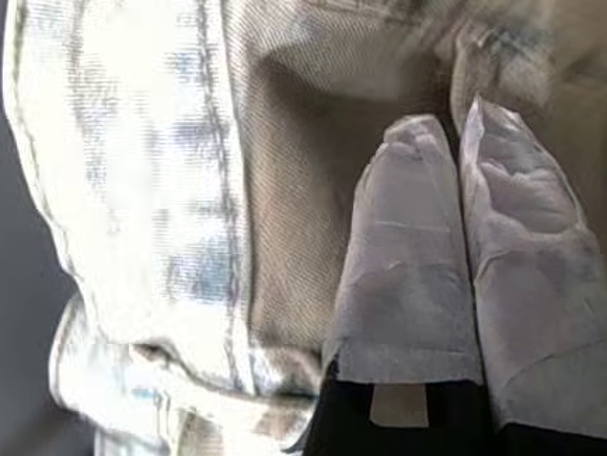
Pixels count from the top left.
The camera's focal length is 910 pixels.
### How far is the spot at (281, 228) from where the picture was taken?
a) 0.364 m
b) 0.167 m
b) 0.167 m

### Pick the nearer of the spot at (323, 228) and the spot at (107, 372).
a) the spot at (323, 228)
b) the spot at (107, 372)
a) the spot at (323, 228)

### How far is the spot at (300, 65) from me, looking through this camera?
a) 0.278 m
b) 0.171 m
b) 0.171 m

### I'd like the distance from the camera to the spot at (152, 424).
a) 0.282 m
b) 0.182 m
a) 0.282 m

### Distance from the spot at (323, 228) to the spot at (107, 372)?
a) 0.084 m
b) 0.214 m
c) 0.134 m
c) 0.134 m

